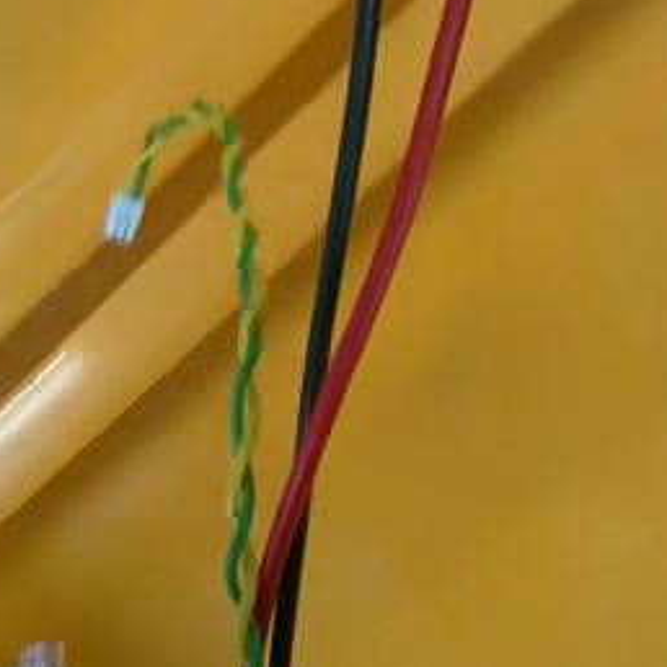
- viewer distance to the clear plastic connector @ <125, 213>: 6.0 inches
